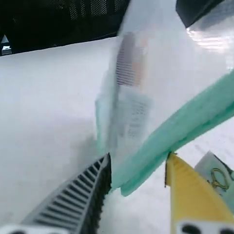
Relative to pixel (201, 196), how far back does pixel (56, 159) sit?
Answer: 20.3 cm.
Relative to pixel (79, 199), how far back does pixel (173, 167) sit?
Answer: 2.3 cm.
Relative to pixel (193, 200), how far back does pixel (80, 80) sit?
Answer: 32.8 cm.
